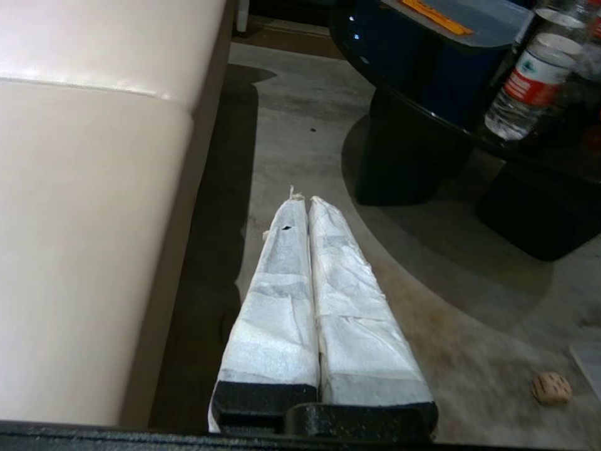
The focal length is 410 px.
which farther the point at column 377, row 202 vs the point at column 78, row 279:
point at column 377, row 202
distance camera to the point at column 409, row 78 (inches):
29.5
the point at column 377, row 202 to the point at column 536, row 215 straight line (inches):
15.8
which farther the point at column 536, row 215 vs the point at column 1, row 37:
point at column 536, row 215
depth excess of the point at column 283, row 103 over the point at column 366, row 41 (inches):
24.4
